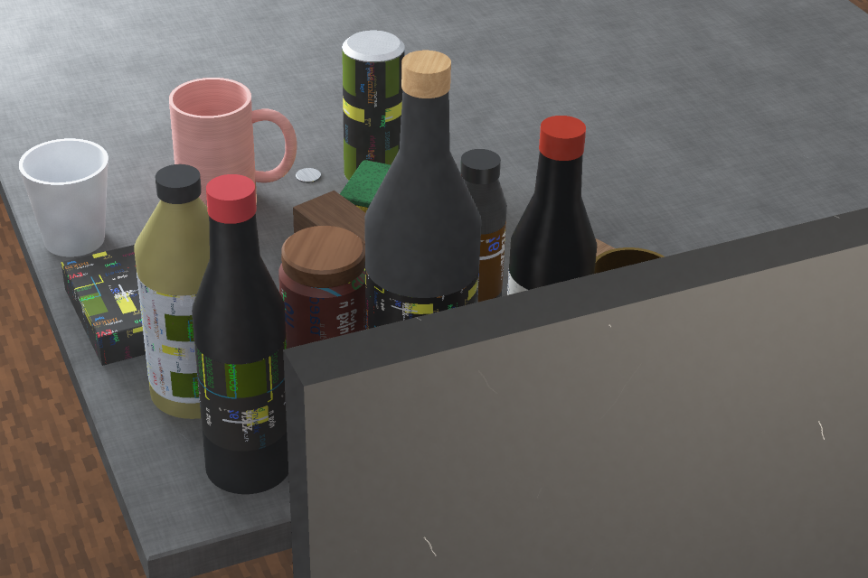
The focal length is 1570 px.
Q: Need depth of the mug at column 222, row 133 from the camera. [metres] Answer in a sentence.
A: The mug at column 222, row 133 lies at roughly 1.294 metres from the camera.
Q: Need depth of pixel column 561, row 204 from the camera. [metres] Answer in a sentence.
A: Pixel column 561, row 204 lies at roughly 1.051 metres from the camera.
Q: Need depth of the cup at column 69, row 203 from the camera. [metres] Answer in a sentence.
A: The cup at column 69, row 203 lies at roughly 1.261 metres from the camera.
